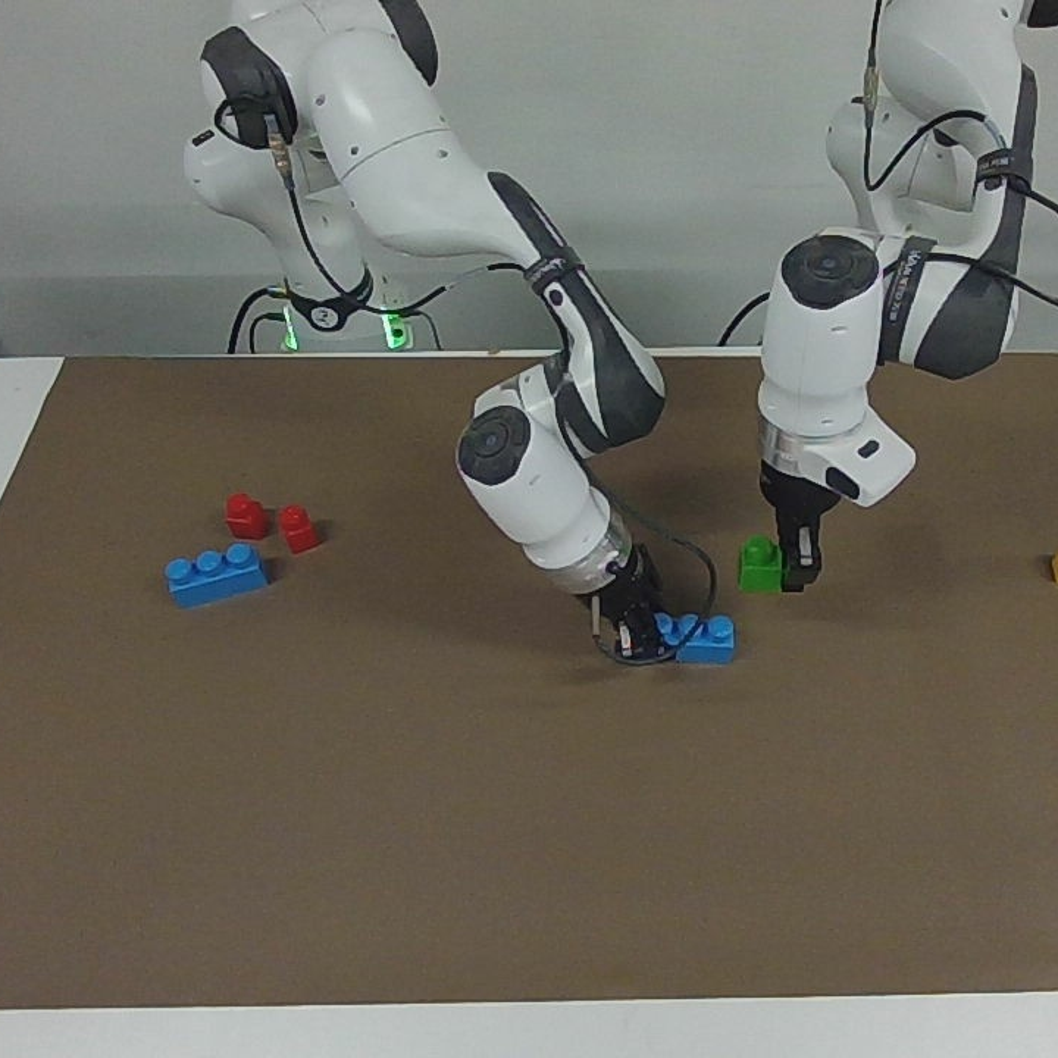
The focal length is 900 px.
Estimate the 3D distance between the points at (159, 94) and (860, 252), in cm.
143.6
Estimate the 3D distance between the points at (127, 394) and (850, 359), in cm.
96.7
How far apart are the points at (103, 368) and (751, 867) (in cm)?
103.7
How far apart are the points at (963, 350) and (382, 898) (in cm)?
68.9
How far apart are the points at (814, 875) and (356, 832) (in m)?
0.437
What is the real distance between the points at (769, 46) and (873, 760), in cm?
123.1
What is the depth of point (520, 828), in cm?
86.7
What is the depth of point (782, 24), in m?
1.510
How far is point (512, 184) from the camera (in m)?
0.764
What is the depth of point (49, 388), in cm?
117.8
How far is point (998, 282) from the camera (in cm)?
66.9
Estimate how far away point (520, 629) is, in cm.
99.2
